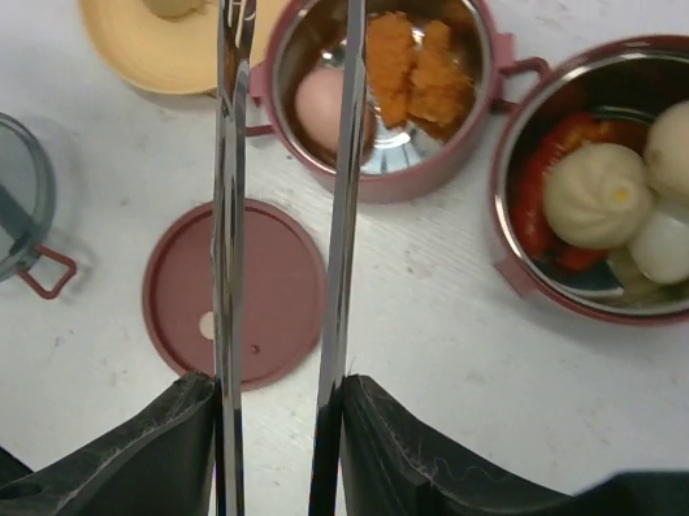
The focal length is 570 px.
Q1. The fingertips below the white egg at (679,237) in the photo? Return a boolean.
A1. True

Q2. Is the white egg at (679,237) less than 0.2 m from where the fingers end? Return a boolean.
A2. False

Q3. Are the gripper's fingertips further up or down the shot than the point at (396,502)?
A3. Up

